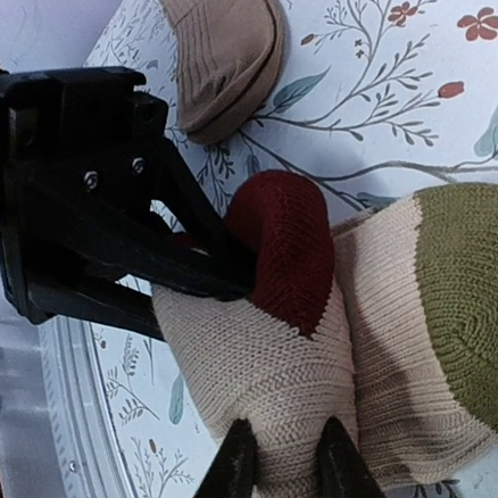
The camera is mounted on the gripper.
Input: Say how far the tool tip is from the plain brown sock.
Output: About 22.6cm
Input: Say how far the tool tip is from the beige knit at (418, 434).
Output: About 3.4cm
